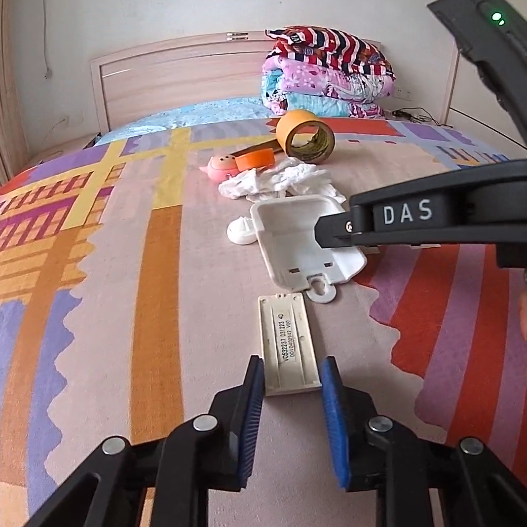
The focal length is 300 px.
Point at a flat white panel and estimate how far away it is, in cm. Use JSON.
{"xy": [287, 339], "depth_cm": 14.2}
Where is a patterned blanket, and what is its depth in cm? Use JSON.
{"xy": [37, 349], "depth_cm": 12.5}
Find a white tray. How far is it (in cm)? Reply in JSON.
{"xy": [283, 231], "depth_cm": 18.0}
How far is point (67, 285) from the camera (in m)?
0.16
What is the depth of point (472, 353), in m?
0.14
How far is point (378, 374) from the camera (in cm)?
13.2
